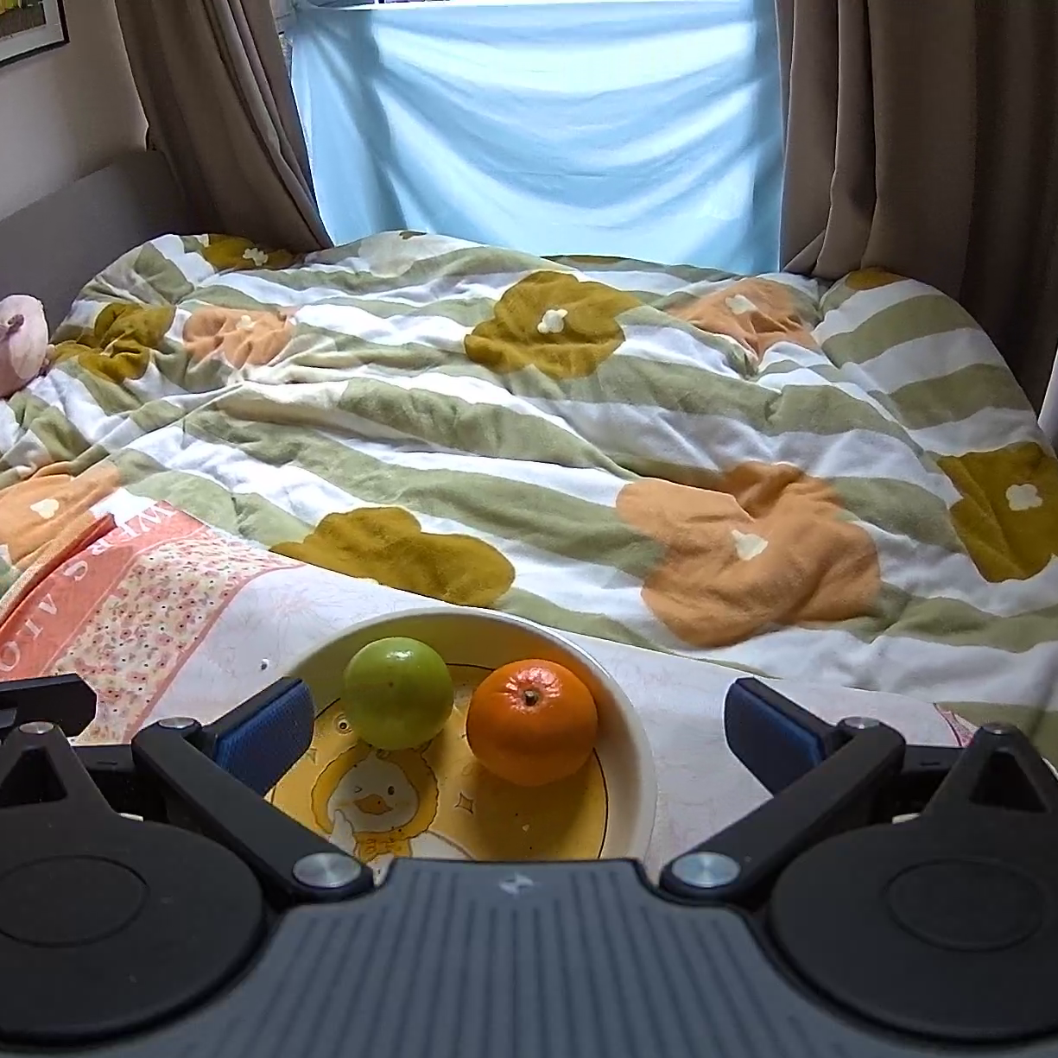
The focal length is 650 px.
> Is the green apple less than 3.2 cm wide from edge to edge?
No
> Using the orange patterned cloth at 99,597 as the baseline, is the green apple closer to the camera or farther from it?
Closer
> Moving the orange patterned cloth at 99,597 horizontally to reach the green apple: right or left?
Right
